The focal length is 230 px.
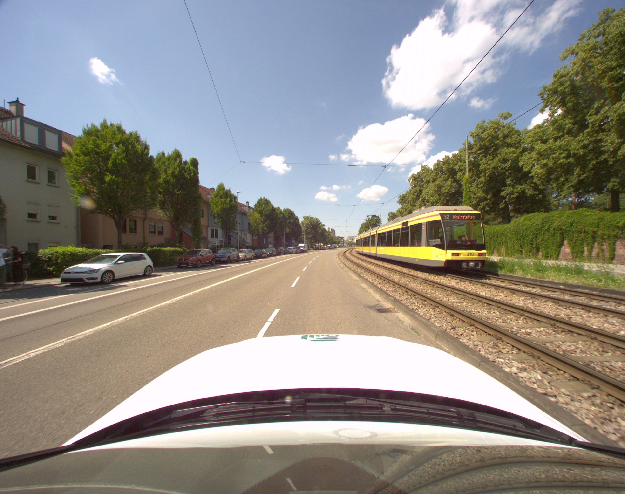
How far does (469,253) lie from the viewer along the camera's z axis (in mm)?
9915

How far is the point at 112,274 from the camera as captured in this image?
11.6 meters

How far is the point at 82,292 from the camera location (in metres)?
9.16

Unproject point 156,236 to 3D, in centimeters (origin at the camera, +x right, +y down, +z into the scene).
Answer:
(-1887, -102, 2746)

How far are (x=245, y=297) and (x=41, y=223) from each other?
21.2 m

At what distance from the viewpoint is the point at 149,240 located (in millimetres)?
26573

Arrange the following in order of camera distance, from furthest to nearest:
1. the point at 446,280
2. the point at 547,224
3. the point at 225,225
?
the point at 225,225 → the point at 547,224 → the point at 446,280

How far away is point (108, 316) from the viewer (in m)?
5.38

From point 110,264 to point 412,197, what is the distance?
50.1 metres

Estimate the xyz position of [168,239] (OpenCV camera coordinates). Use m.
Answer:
(-15.03, -0.63, 23.75)

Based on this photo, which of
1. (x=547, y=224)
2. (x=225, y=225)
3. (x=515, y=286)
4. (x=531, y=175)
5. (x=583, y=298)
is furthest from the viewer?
(x=225, y=225)

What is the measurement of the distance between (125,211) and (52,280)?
19.4 ft

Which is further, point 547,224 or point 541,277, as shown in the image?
point 547,224

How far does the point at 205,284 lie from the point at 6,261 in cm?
827

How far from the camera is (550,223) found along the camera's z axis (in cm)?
1497

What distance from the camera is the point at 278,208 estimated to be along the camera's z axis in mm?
64604

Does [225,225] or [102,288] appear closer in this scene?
[102,288]

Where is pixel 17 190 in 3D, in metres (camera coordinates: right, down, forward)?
(-20.60, -3.73, 16.12)

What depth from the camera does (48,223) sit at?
17.7 m

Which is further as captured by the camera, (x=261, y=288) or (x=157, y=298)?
(x=261, y=288)

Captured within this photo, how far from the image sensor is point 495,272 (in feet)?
35.7

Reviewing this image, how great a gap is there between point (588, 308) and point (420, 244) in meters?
7.64

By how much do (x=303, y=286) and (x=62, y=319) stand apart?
21.1 ft
